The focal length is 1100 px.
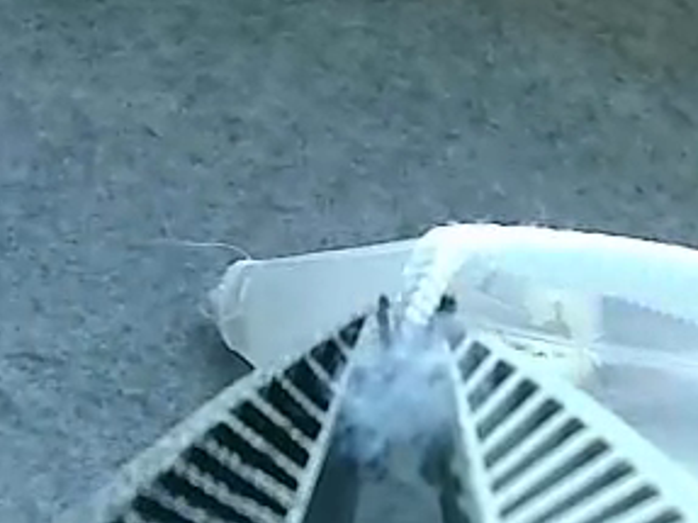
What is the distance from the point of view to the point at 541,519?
0.098m

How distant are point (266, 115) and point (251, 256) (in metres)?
0.054

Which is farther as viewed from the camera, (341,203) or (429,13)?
(429,13)

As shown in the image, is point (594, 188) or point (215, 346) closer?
point (215, 346)

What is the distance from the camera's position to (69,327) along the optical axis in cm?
30.9

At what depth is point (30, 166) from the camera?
33.2 cm

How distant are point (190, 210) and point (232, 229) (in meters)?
0.014

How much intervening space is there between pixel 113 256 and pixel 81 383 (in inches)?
1.55

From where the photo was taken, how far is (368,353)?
12.5cm

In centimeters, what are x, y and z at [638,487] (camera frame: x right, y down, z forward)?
(2.6, 2.0, 9.8)

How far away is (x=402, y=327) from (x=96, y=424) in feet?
0.618

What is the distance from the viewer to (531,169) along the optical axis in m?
0.371

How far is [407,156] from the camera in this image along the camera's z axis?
0.362m

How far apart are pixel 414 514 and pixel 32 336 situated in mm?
113

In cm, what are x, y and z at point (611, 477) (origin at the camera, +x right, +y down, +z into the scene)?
(2.4, 2.0, 10.0)

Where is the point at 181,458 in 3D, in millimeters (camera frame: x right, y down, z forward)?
(-16, 18, 107)

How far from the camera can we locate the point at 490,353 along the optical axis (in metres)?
0.121

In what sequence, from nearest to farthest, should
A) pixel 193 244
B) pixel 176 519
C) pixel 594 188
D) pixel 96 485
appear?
pixel 176 519
pixel 96 485
pixel 193 244
pixel 594 188

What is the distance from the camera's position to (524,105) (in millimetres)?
385

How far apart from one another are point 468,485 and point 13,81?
10.94 inches

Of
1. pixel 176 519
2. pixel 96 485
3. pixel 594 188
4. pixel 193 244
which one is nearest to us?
pixel 176 519

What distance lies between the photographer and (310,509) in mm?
103

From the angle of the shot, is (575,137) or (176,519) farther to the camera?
(575,137)
